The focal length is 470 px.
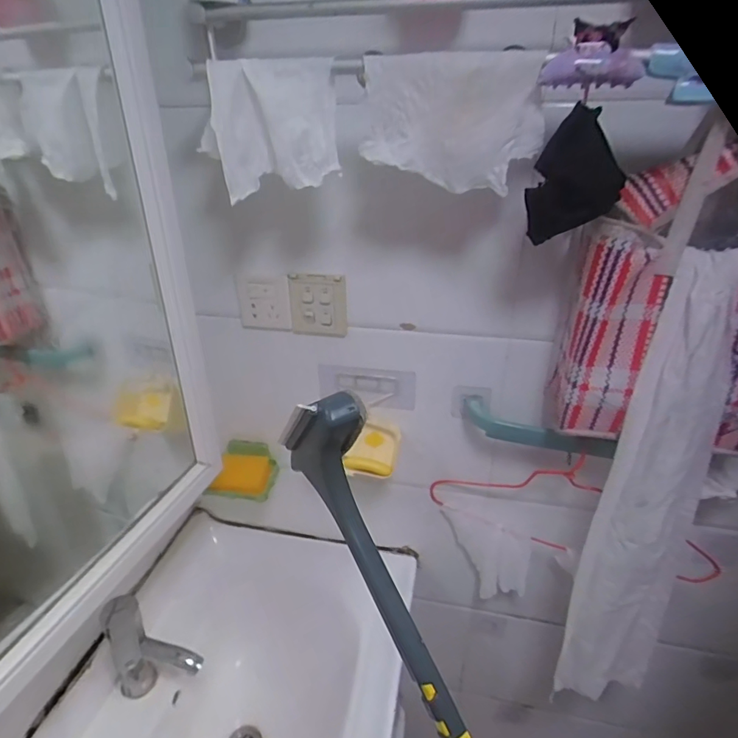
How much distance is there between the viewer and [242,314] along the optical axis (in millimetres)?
760

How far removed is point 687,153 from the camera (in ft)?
1.625

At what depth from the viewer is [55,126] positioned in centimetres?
57.8

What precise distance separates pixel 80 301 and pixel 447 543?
2.751ft

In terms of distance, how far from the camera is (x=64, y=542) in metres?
1.237

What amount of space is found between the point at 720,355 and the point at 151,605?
96.8 centimetres

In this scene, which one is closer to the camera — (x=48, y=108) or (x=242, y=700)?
(x=48, y=108)

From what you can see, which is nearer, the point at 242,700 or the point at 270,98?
the point at 270,98

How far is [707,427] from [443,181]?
42.4cm

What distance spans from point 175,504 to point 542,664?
0.855 m

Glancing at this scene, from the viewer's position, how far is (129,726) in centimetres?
70.8

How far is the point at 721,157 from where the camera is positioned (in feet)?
1.541

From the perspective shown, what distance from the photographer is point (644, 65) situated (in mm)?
418

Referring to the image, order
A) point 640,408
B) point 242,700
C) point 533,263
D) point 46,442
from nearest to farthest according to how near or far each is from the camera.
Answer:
point 640,408
point 533,263
point 242,700
point 46,442

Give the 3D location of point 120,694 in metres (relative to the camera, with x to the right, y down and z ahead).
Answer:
(-0.379, 0.496, 0.720)

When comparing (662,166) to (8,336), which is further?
(8,336)

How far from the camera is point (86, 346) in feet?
3.132

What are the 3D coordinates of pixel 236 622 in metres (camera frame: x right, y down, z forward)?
(-0.241, 0.460, 0.859)

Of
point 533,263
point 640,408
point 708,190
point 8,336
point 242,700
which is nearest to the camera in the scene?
point 708,190

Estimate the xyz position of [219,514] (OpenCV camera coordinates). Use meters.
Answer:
(-0.310, 0.302, 0.979)

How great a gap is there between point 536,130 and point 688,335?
272 millimetres

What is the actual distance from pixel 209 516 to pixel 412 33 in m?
0.901

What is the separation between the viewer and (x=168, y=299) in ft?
1.907
